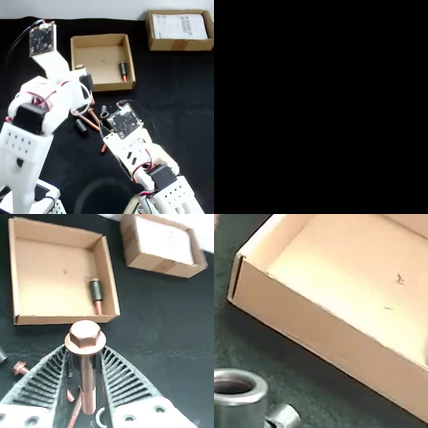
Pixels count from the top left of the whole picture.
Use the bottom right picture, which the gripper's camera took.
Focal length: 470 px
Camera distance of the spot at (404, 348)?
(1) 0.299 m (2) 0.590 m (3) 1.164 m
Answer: 1
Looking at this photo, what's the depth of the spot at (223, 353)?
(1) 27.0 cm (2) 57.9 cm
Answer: 1
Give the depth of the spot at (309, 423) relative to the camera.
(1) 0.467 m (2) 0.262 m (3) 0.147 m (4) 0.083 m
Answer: 2
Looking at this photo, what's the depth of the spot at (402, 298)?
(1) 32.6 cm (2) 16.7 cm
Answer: 1
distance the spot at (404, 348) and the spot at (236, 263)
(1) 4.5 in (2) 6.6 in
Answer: 1
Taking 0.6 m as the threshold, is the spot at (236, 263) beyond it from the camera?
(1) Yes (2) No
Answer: 2
